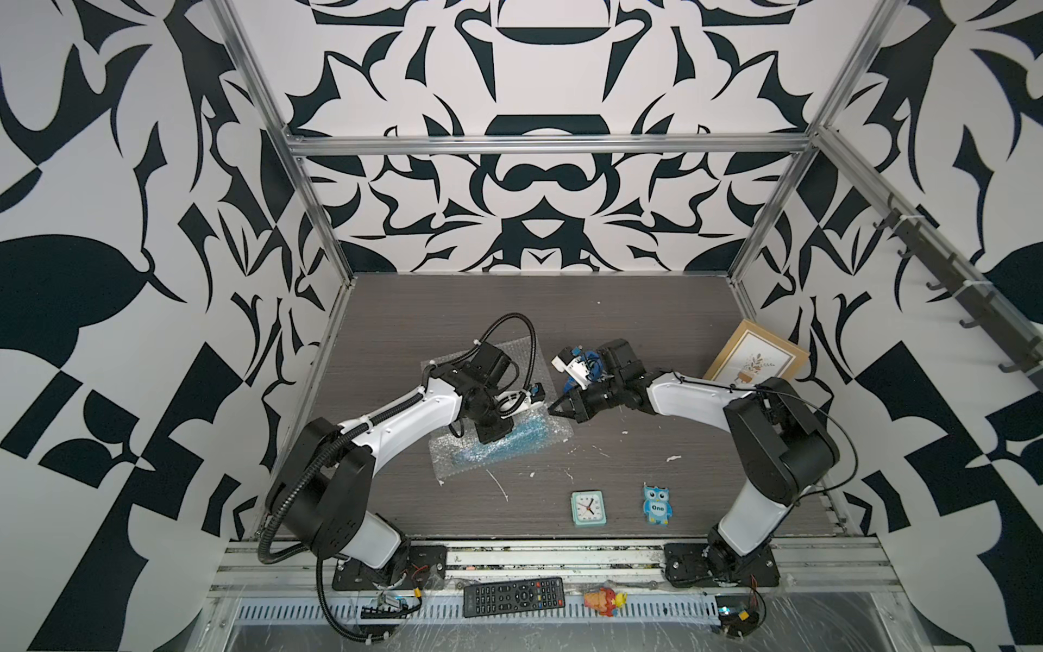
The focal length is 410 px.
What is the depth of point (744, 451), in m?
0.511
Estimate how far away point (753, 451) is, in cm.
49.4
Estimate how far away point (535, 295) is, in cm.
123.9
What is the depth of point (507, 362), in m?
0.730
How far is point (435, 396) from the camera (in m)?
0.580
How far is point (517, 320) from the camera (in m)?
0.756
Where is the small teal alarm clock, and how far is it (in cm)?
(588, 505), 80.6 cm
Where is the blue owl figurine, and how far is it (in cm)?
(657, 506), 81.1 cm
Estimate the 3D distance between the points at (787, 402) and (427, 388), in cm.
47.4
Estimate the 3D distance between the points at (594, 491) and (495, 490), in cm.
20.1
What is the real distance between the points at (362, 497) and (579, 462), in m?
0.540
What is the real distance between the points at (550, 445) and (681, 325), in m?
0.512
